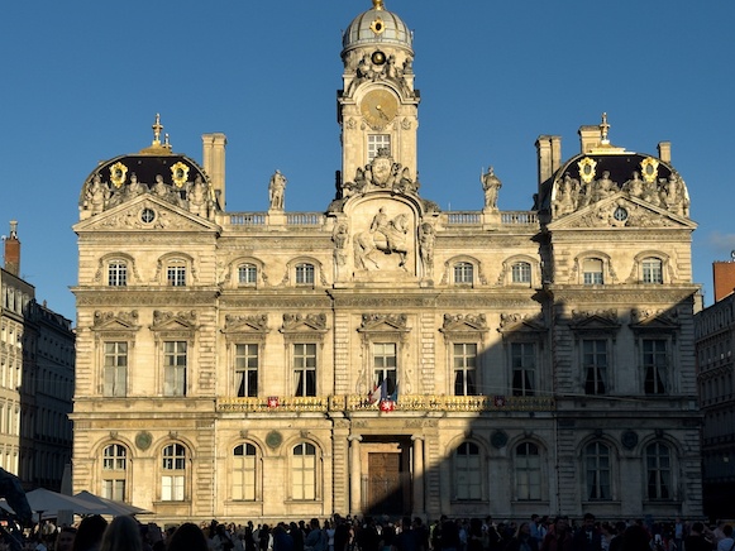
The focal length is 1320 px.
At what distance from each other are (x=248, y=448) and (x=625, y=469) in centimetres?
1819

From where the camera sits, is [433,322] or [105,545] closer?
[105,545]

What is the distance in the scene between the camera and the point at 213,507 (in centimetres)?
6303

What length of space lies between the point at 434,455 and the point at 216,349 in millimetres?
11740

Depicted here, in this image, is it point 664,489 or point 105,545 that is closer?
point 105,545

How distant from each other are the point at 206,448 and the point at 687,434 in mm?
23095

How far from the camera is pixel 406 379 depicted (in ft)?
211

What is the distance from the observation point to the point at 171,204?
64.9 meters

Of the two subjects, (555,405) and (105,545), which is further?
(555,405)

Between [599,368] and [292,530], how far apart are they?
108 ft

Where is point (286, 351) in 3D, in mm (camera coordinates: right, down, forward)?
(-3964, 3748, 64804)

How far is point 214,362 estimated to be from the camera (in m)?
64.1

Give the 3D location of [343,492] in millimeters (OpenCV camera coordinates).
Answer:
(-1148, 10363, 63237)

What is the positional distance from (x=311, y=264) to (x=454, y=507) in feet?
45.0

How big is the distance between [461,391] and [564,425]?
5258 millimetres

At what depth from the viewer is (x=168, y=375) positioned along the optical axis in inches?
2530

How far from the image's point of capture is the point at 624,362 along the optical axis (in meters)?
64.3

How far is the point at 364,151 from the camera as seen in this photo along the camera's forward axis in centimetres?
6759

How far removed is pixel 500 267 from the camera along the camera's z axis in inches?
2593

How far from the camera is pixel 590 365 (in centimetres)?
6456

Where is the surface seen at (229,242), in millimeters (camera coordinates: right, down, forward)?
(-6829, -1661, 65523)
